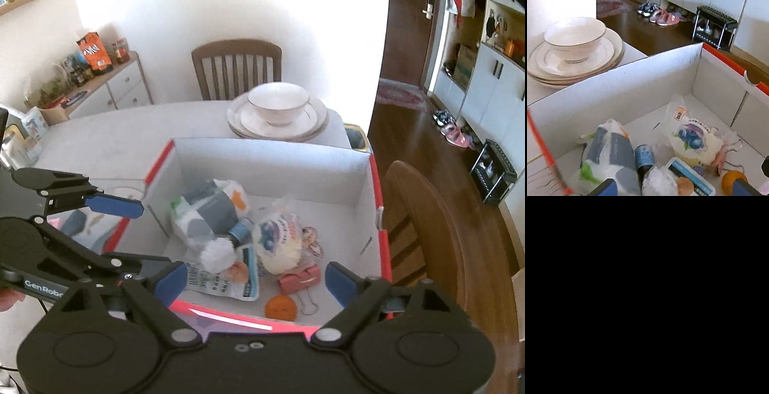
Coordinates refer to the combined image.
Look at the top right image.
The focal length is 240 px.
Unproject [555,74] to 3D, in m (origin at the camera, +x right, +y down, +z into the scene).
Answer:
(-0.157, -0.042, 0.382)

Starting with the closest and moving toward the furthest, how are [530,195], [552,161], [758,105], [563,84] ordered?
[552,161], [530,195], [758,105], [563,84]

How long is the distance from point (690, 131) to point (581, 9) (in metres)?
1.107

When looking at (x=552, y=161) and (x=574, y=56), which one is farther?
(x=574, y=56)

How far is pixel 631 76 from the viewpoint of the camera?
31.4 centimetres

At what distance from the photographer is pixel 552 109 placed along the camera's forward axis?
0.260 metres

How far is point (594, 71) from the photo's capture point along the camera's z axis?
1.339 ft

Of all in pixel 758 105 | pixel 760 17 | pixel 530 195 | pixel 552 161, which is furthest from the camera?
pixel 760 17

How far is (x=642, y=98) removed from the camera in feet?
1.168

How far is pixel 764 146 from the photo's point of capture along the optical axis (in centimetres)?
32.3

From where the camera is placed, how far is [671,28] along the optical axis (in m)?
2.345

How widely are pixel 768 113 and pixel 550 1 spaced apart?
3.630 feet

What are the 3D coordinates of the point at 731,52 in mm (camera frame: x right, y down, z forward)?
(729, -417, 2017)

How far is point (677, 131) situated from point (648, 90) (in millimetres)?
92

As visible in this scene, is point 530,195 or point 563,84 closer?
point 530,195

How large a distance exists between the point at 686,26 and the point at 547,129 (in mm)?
2296

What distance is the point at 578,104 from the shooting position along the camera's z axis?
0.282 m

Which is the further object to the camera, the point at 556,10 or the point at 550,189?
the point at 556,10

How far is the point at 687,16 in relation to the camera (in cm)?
236.9

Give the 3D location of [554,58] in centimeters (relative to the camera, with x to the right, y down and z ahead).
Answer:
(-17.6, -7.8, 42.1)

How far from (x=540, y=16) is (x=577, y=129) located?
977 millimetres

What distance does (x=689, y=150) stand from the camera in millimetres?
279

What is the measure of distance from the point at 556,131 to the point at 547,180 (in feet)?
0.231
